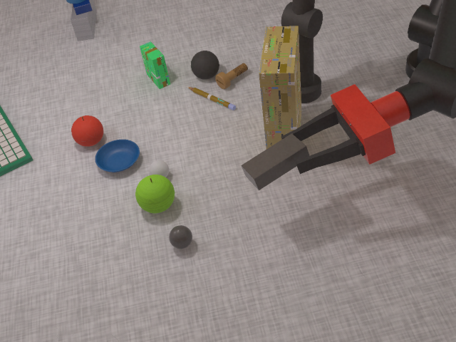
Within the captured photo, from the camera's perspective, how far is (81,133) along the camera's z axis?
1323mm

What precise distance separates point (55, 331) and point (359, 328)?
0.505m

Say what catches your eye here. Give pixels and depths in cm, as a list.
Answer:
- ball [159,168]: 124.6 cm
- marker [213,98]: 141.4 cm

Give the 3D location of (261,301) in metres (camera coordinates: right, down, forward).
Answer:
(0.056, 0.219, 1.055)

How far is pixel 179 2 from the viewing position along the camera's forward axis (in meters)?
1.729

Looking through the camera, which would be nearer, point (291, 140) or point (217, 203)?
point (291, 140)

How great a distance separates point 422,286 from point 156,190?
1.635ft

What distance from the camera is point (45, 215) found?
1.243 m

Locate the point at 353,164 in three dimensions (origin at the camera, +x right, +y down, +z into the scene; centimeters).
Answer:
(24.9, -1.3, 124.4)

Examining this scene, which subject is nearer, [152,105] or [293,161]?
[293,161]

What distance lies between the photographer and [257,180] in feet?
3.500

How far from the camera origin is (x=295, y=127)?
1207 mm

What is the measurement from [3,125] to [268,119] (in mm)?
630

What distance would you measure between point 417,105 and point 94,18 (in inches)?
38.42

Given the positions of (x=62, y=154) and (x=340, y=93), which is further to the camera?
(x=62, y=154)

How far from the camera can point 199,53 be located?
1.444m

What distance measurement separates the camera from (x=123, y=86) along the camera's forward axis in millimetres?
1499

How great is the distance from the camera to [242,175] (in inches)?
49.48
